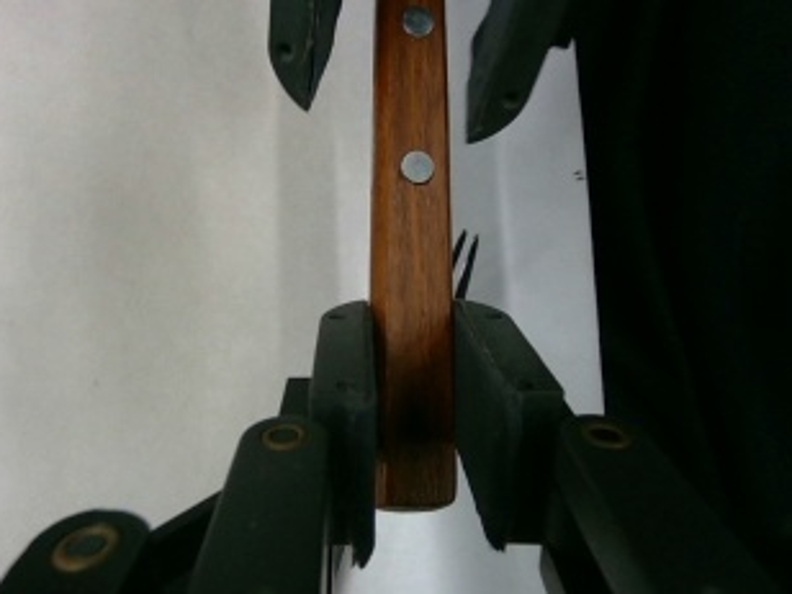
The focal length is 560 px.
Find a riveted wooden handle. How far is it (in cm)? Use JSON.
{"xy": [412, 237], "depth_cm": 8.5}
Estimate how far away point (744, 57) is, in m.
0.180
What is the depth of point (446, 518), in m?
0.152
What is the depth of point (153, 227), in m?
0.162
